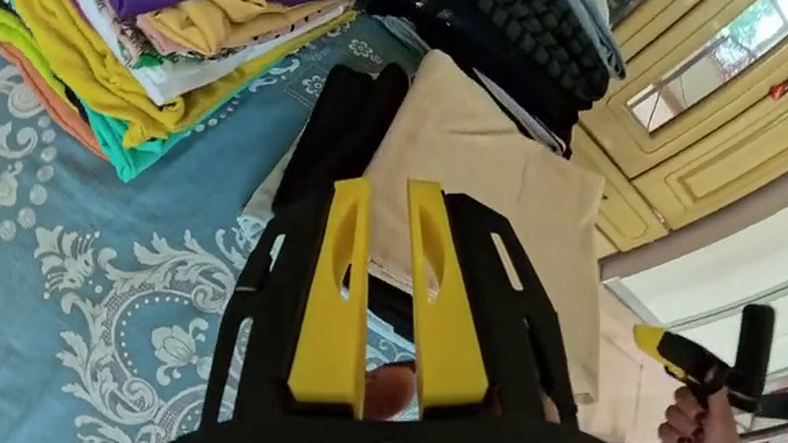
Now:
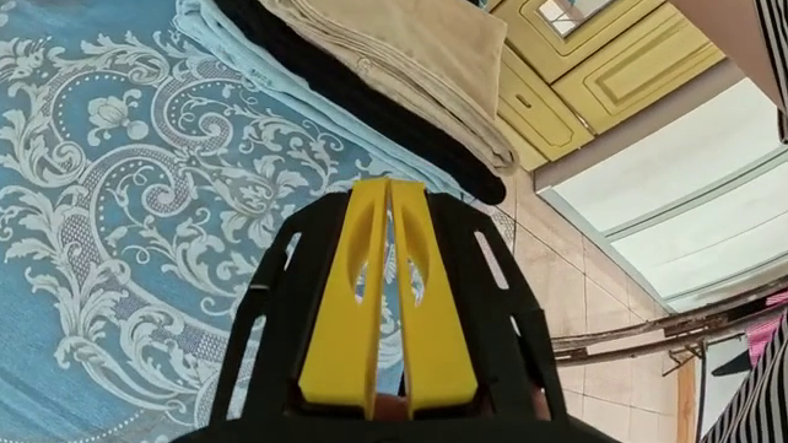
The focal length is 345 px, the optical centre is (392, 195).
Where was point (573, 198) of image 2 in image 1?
[640, 290]
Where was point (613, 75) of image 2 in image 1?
[695, 174]
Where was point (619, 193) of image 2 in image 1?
[687, 289]
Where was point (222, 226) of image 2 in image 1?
out of view
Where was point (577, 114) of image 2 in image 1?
[654, 209]
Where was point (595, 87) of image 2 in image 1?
[676, 185]
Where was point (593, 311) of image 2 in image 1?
[644, 406]
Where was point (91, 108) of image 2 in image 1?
[155, 340]
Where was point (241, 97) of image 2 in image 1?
hidden
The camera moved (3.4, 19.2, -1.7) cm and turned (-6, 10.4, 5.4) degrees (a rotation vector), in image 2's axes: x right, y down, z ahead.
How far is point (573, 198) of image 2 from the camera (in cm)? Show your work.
Match in image 1: (640, 290)
Lens distortion: too large to triangulate
Depth by eye ≈ 167.8 cm
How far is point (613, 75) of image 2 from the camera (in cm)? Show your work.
Match in image 1: (695, 174)
Lens distortion: too large to triangulate
Depth by eye ≈ 118.1 cm
